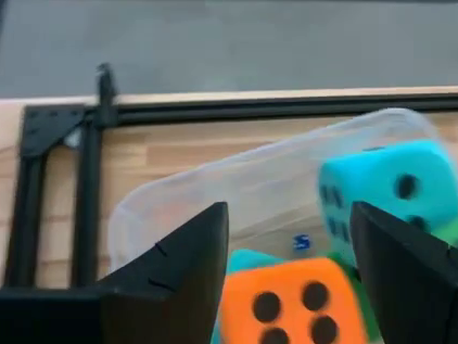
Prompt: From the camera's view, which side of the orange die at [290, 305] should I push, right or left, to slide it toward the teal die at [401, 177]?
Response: Left

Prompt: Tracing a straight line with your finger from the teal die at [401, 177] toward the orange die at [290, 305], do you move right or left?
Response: Left

